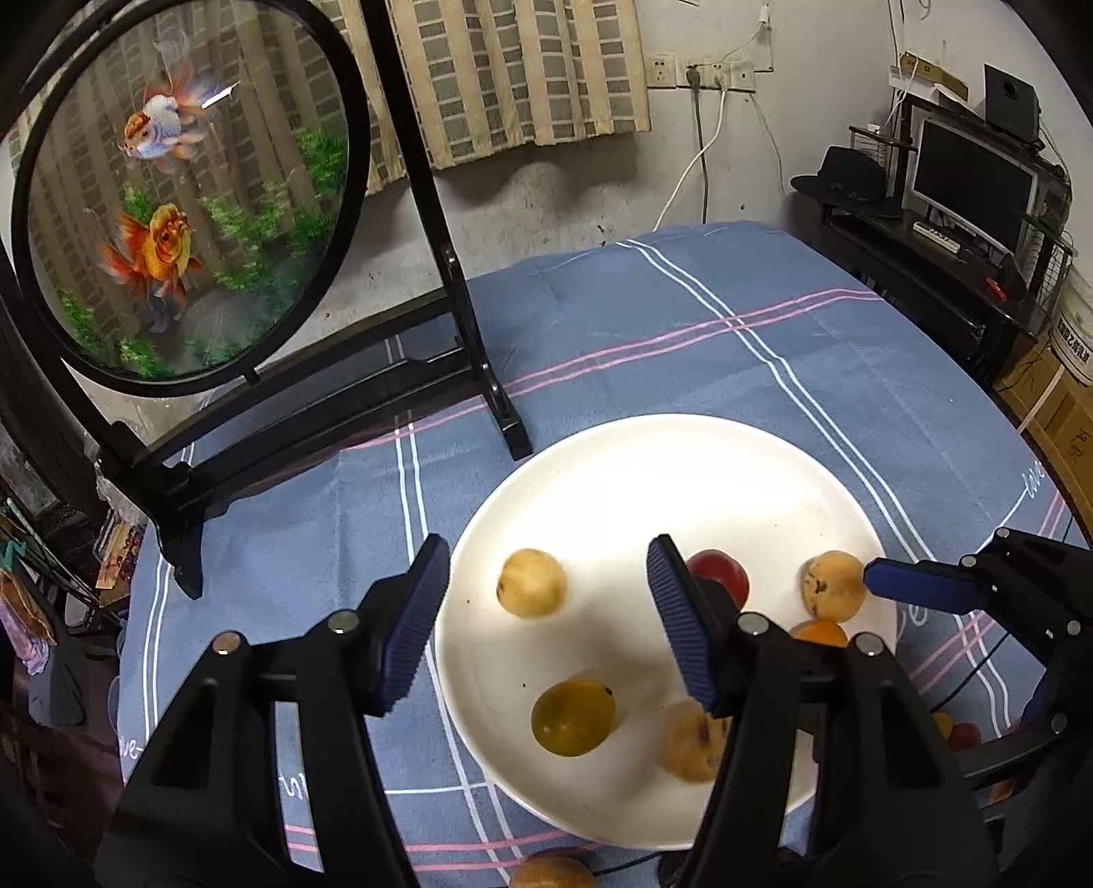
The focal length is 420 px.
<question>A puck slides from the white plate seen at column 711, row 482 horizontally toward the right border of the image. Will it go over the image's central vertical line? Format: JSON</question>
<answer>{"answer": "no"}</answer>
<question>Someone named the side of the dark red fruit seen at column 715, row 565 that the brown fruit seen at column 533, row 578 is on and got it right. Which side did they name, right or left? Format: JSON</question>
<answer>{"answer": "left"}</answer>
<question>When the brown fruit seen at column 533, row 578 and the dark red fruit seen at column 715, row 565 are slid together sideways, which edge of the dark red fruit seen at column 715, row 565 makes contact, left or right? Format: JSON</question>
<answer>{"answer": "left"}</answer>
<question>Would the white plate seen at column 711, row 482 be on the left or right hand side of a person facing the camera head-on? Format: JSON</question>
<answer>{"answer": "left"}</answer>
